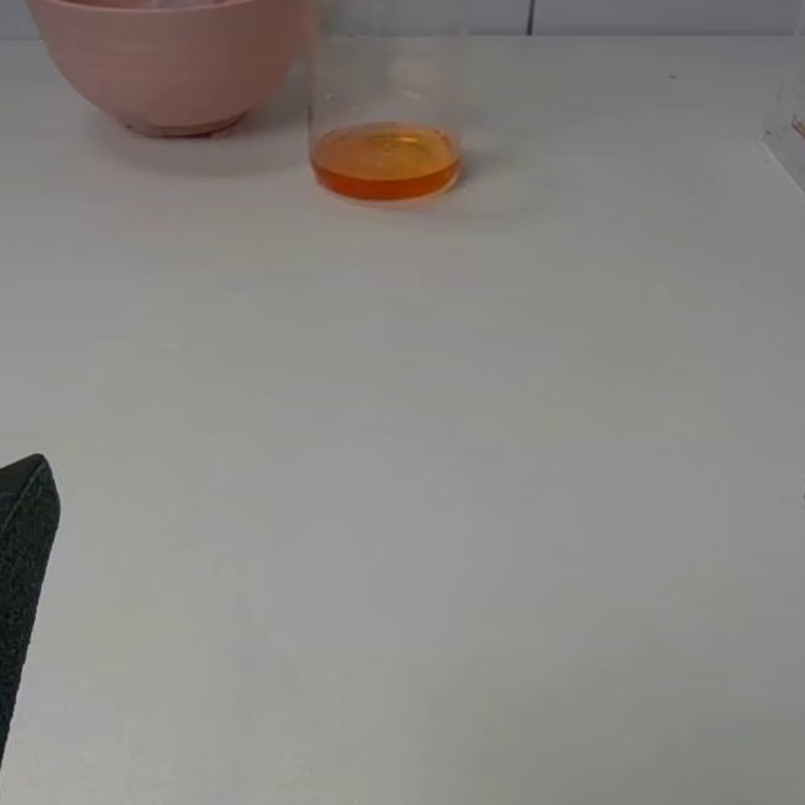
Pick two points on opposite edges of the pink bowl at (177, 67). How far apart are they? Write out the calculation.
Real size ≈ 11.8 cm
Edges: (55, 62), (292, 62)
Size in pixels = 292 - 55 = 237 px
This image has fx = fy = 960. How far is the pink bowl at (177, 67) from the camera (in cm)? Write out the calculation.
Depth = focal length × real size / size in pixels = 960 × 11.8 / 237 = 47.8 cm
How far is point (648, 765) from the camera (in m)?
0.238
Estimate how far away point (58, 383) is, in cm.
35.5
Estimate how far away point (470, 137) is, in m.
0.501
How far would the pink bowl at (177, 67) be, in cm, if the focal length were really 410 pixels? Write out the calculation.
Depth = focal length × real size / size in pixels = 410 × 11.8 / 237 = 20.4 cm
